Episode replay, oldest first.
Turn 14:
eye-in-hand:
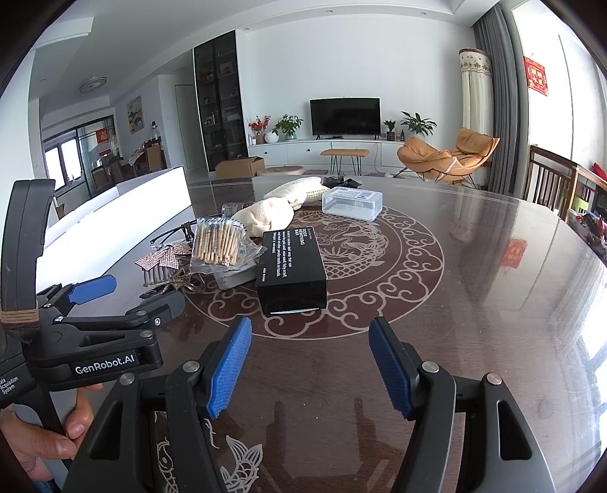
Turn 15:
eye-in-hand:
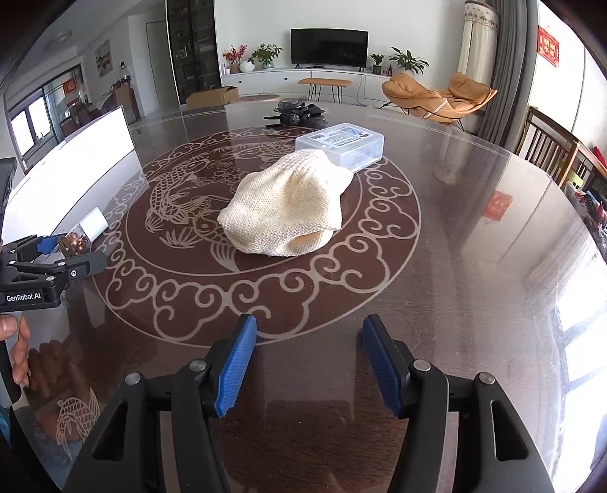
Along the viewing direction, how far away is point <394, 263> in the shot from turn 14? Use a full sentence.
Point <394, 263> in the shot from turn 14 appears at a camera distance of 25.4 cm.

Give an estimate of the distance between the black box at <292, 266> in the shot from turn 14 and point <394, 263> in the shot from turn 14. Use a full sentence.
As the crow flies, the black box at <292, 266> in the shot from turn 14 to point <394, 263> in the shot from turn 14 is 12.9 cm.

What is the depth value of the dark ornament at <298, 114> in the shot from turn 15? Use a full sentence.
The estimated depth of the dark ornament at <298, 114> in the shot from turn 15 from the camera is 30.5 cm.

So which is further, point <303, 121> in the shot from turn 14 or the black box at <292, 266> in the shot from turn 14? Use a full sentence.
Between point <303, 121> in the shot from turn 14 and the black box at <292, 266> in the shot from turn 14, the one lying at greater depth is point <303, 121> in the shot from turn 14.

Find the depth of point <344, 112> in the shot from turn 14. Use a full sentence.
Point <344, 112> in the shot from turn 14 appears at a camera distance of 247.3 cm.

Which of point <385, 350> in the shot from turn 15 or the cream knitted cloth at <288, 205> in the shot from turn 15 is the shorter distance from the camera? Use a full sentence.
Looking at point <385, 350> in the shot from turn 15 and the cream knitted cloth at <288, 205> in the shot from turn 15, the camera sits closer to point <385, 350> in the shot from turn 15.

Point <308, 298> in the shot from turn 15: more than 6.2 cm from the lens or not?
Yes

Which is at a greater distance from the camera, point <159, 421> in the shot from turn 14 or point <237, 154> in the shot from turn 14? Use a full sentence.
Of point <159, 421> in the shot from turn 14 and point <237, 154> in the shot from turn 14, the camera is farther from point <237, 154> in the shot from turn 14.

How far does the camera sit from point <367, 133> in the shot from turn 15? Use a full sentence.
Looking through the camera, point <367, 133> in the shot from turn 15 is about 22.4 cm away.

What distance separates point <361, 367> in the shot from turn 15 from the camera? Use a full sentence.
From the look of it, point <361, 367> in the shot from turn 15 is 11.1 cm from the camera.

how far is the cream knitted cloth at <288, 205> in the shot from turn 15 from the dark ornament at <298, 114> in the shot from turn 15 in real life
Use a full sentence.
The distance separating the dark ornament at <298, 114> in the shot from turn 15 and the cream knitted cloth at <288, 205> in the shot from turn 15 is roughly 25.0 cm.

